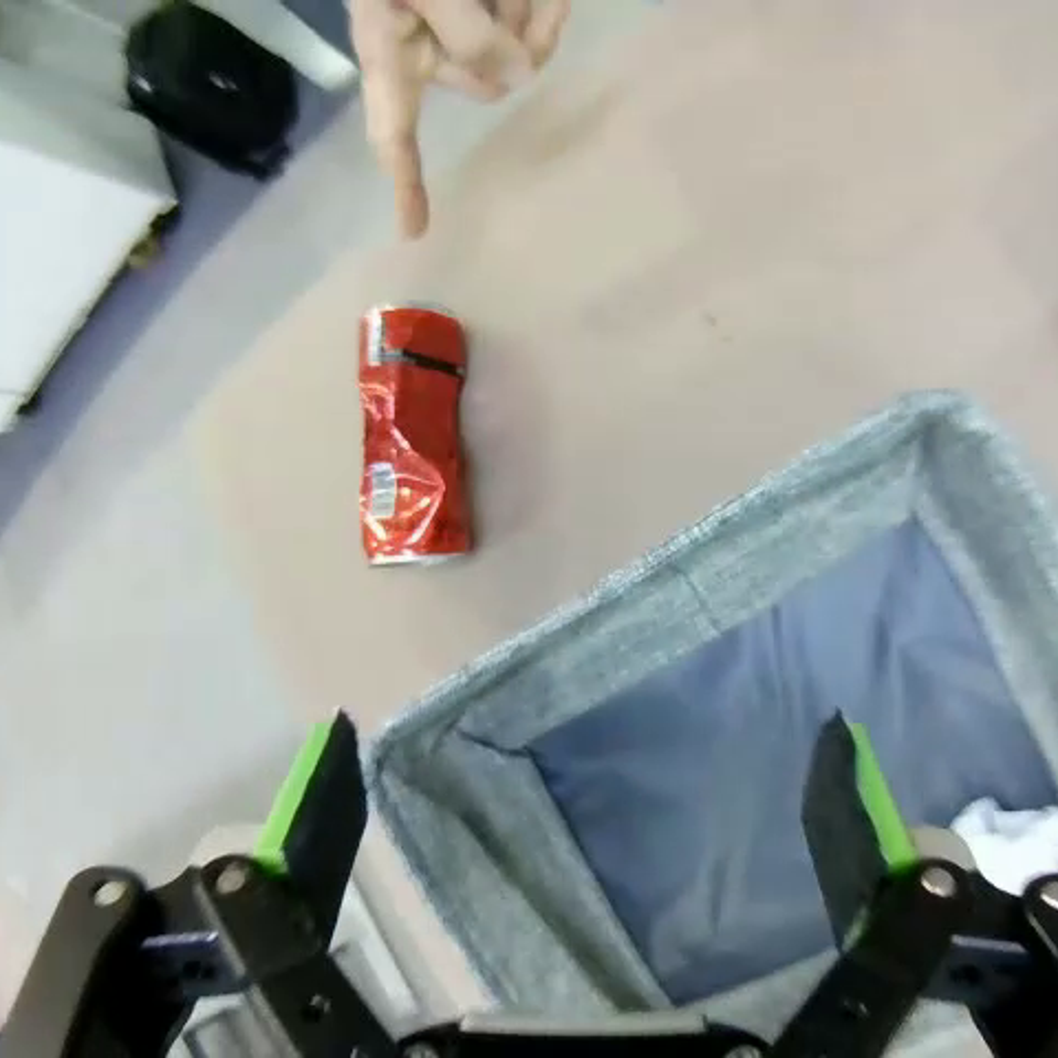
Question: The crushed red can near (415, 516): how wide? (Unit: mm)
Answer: 47 millimeters

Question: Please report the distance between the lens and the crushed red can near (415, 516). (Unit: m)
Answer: 0.369 meters

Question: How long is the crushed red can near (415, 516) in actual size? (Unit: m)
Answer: 0.123 meters

